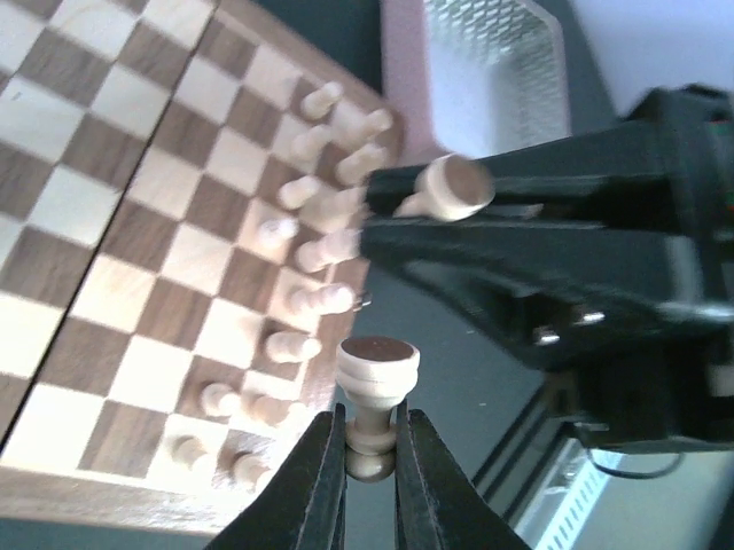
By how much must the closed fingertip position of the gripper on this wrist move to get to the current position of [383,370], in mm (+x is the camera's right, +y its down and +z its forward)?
(2, -16, -15)

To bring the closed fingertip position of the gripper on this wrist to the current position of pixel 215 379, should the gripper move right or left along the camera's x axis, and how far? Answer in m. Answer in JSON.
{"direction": "left", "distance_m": 0.080}

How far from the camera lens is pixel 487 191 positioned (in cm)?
11.2

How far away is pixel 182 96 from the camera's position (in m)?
0.240

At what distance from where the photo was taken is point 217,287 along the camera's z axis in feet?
0.780

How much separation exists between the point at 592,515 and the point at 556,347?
1.339 ft

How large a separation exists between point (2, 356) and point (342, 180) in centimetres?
19.7

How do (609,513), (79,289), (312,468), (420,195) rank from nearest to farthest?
(312,468) < (420,195) < (79,289) < (609,513)

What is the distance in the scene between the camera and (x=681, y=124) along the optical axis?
0.390ft

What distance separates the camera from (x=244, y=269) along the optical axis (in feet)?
0.813

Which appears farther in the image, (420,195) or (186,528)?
(186,528)

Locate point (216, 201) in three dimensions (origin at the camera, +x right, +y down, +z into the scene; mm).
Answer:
(-83, -41, 243)

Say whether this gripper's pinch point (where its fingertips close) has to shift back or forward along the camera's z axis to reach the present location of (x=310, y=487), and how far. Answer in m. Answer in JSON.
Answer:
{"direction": "back", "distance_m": 0.036}

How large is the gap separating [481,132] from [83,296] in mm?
348

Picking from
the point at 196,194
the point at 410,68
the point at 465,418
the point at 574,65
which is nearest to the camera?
the point at 196,194

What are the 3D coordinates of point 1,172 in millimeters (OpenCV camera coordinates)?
(-158, -45, 192)

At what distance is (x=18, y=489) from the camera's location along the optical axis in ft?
0.594

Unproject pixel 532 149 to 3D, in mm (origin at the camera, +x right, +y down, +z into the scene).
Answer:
(44, -34, 120)

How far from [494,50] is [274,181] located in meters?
0.307

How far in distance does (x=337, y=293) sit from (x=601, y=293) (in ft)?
0.465

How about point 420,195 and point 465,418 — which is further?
point 465,418

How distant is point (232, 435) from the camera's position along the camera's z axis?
0.232 meters

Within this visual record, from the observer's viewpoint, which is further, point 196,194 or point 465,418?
point 465,418

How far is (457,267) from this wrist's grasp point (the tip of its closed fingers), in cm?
4.7

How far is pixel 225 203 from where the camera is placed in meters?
0.246

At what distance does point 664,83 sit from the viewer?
22.93 inches
